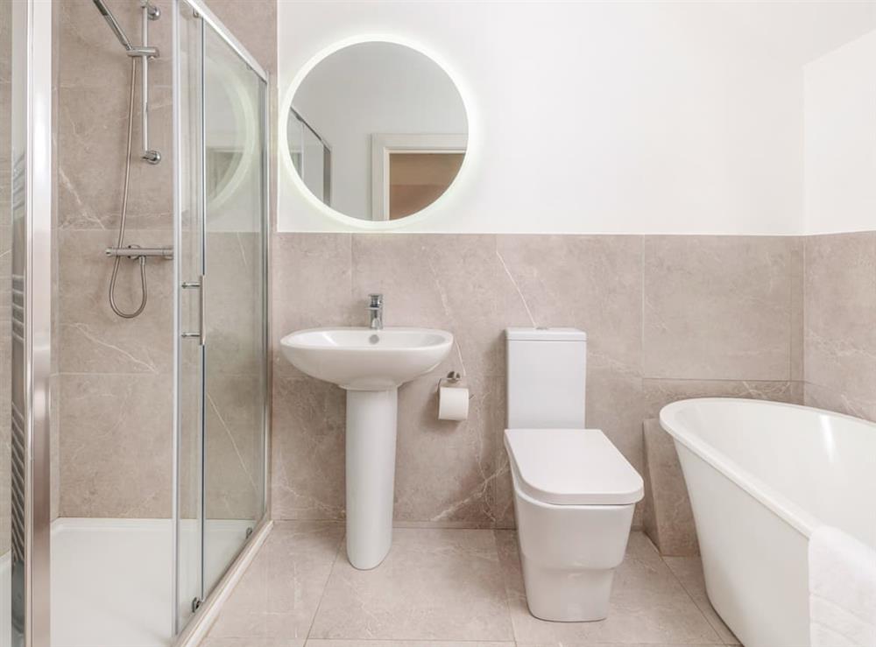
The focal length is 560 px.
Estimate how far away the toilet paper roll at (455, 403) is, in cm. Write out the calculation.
Edges: (454, 386), (454, 421)
True size ≈ 13.1 cm
Apparent size = 421 − 386 = 35 px
Distance = focal length × true size / apparent size = 560 × 13.1 / 35 = 209.6 cm
